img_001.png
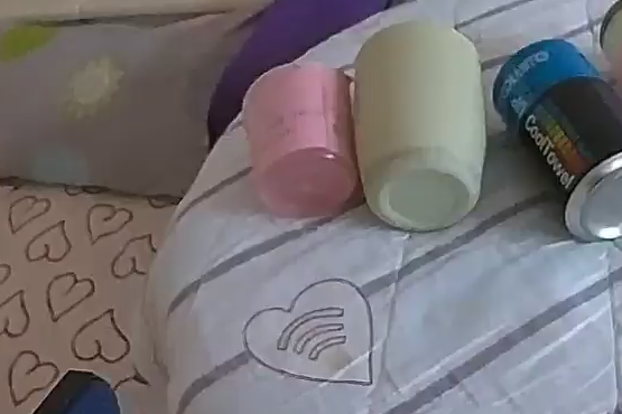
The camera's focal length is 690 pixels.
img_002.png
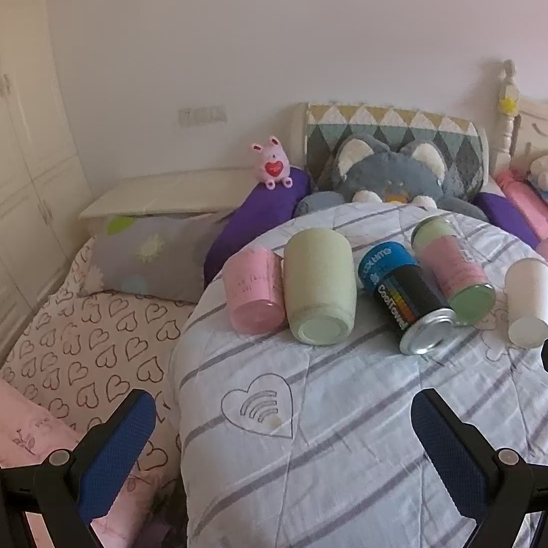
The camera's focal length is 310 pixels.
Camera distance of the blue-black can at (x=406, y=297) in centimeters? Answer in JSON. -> {"estimate_cm": 26.7}
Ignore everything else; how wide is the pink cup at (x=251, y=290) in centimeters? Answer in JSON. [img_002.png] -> {"estimate_cm": 5.7}
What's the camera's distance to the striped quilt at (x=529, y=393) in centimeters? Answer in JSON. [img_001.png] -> {"estimate_cm": 29.1}
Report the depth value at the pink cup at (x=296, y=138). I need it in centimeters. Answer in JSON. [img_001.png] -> {"estimate_cm": 36.4}
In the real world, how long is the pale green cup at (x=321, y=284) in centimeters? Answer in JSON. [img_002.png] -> {"estimate_cm": 12.3}
